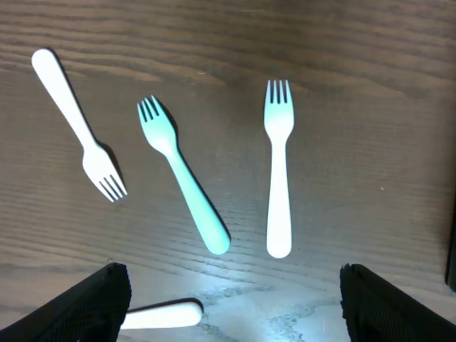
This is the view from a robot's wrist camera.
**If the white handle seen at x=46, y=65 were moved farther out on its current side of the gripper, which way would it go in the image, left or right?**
Left.

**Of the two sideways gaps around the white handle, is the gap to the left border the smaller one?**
Yes.

